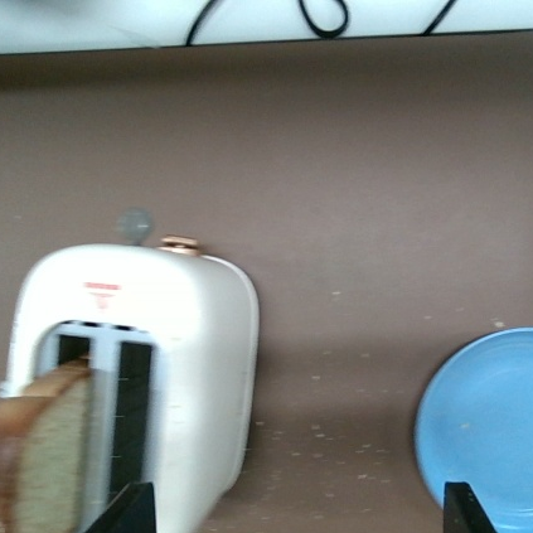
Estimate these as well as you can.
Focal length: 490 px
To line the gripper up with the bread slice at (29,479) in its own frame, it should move 15.3 cm left and 3.8 cm down.
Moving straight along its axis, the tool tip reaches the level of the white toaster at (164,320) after 14.6 cm.
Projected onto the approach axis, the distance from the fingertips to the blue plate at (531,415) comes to 28.4 cm.
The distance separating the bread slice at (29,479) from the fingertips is 18.3 cm.
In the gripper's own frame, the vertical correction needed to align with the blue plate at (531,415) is 6.3 cm down.
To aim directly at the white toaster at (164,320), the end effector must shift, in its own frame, up.
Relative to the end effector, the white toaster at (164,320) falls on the left.
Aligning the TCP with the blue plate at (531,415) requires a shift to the right.
